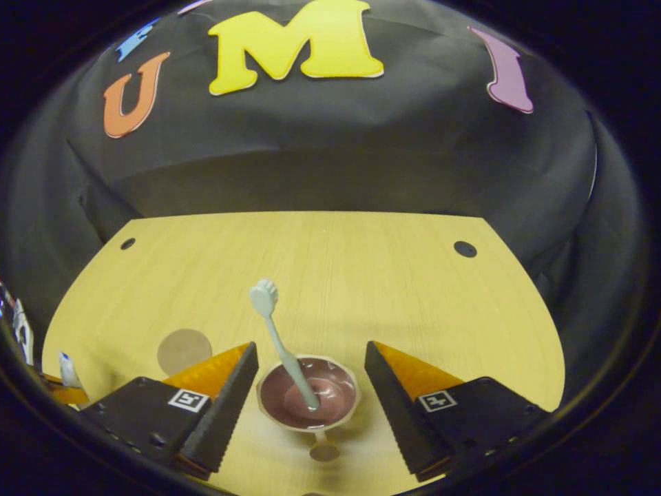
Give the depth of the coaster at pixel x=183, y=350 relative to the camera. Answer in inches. 9.4 in
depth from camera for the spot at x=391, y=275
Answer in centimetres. 37.5 cm
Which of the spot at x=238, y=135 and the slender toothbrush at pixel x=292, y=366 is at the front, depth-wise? The slender toothbrush at pixel x=292, y=366
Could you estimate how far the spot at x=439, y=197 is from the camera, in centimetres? 50.4 cm
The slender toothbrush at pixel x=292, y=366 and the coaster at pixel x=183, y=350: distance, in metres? 0.219 m
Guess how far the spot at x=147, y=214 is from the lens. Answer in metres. 0.556 m
